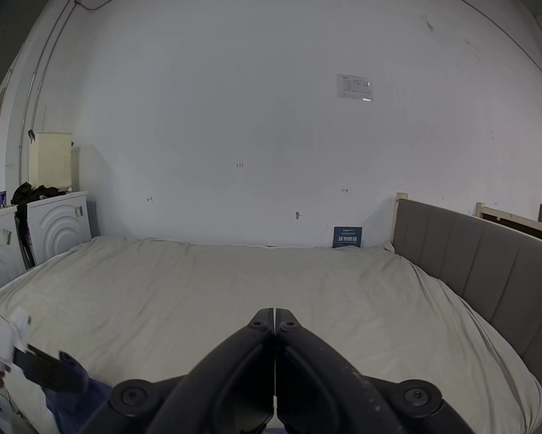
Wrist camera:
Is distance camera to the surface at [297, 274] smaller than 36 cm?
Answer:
No.
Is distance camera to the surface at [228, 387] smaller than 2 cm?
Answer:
No.
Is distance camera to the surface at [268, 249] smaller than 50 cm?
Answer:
No.
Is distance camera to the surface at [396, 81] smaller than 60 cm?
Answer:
No.
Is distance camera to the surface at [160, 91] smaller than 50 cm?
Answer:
No.
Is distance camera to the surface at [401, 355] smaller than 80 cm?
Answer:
Yes.
